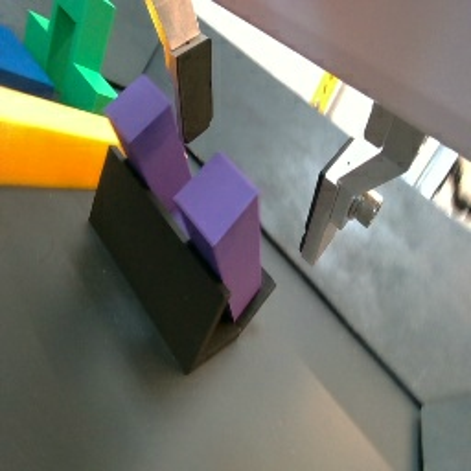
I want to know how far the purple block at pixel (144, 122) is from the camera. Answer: 16.2 cm
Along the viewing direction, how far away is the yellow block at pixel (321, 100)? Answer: 51.9 cm
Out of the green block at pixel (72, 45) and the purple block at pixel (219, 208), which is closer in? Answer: the purple block
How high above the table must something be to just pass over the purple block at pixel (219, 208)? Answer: 9.1 cm
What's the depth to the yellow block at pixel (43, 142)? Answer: 19.9 cm
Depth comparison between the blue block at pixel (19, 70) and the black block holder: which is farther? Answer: the blue block
